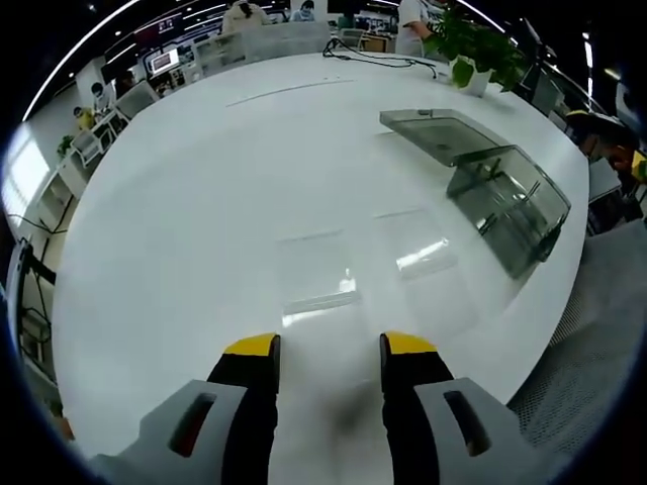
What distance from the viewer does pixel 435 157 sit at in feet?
0.579

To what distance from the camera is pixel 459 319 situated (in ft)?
0.410

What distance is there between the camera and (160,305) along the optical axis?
130 mm

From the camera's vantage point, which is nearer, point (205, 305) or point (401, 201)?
point (205, 305)

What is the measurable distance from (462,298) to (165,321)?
23.1cm

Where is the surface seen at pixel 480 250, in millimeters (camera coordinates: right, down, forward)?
(135, 8, 154)

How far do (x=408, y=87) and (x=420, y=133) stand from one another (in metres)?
0.326

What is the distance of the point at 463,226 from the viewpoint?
16.7 centimetres

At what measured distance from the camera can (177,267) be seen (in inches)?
5.84

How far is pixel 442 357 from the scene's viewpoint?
112mm

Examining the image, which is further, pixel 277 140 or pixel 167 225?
pixel 277 140

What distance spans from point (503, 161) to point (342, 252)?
0.252m

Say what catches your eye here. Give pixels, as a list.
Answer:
- box (511, 201)

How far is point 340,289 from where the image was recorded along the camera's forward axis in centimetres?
14.1

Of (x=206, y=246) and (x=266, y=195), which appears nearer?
(x=206, y=246)

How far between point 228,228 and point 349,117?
0.755ft

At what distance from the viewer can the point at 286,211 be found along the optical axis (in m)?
0.177

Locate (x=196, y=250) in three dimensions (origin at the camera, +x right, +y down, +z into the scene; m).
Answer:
(-0.113, 0.007, 0.157)
